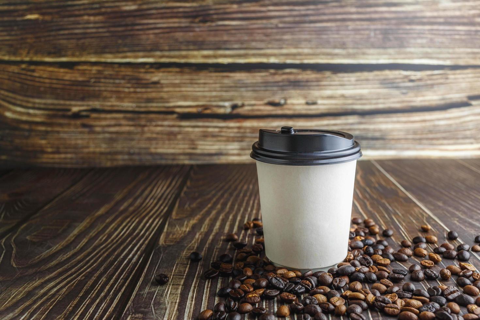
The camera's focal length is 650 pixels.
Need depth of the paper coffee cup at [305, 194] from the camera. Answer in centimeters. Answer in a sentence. Seen from the camera, the paper coffee cup at [305, 194] lies at a depth of 49.6 centimeters.
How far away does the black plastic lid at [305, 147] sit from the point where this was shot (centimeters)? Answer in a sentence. The black plastic lid at [305, 147] has a depth from the camera of 48.2 centimeters.
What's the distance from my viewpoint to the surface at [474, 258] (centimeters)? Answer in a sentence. The distance between the lens and the surface at [474, 258] is 54.1 centimeters.
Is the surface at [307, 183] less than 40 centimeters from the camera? no
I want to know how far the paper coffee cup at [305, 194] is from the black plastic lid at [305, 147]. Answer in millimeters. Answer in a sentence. Between the paper coffee cup at [305, 194] and the black plastic lid at [305, 147], the distance is 39 millimeters.
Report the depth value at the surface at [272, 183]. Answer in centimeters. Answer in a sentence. The range from the camera to the surface at [272, 183] is 50.2 centimeters.
